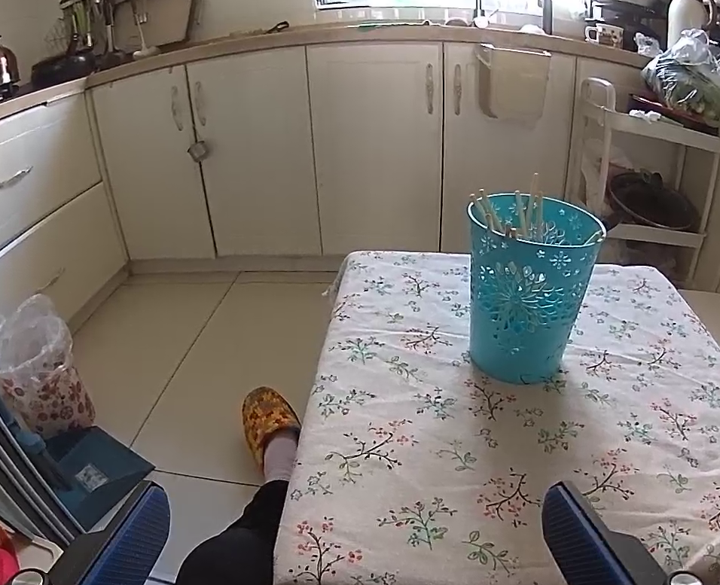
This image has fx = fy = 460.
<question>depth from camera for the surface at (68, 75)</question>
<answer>About 50.7 in</answer>
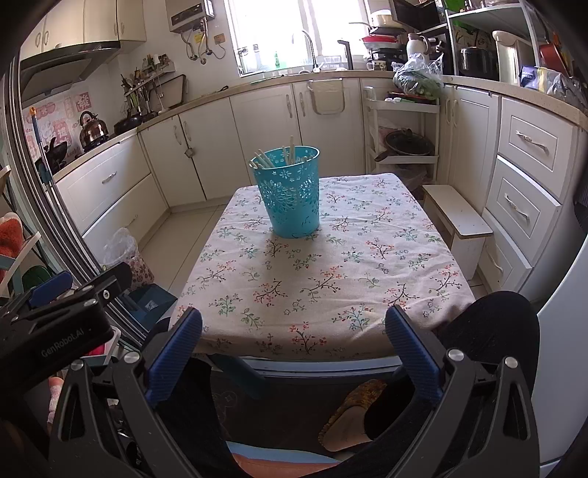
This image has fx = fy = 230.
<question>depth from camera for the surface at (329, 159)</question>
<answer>About 51.2 in</answer>
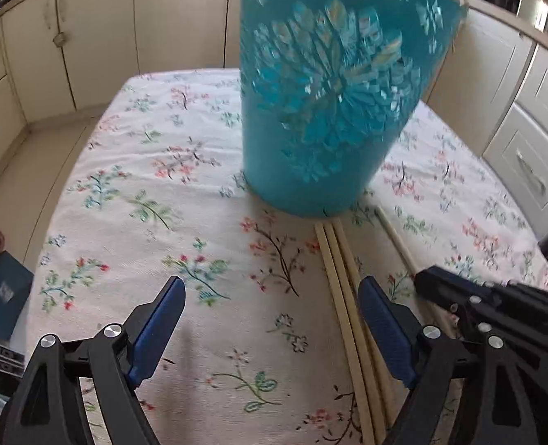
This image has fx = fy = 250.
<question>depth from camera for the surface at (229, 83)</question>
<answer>About 11.6 in</answer>
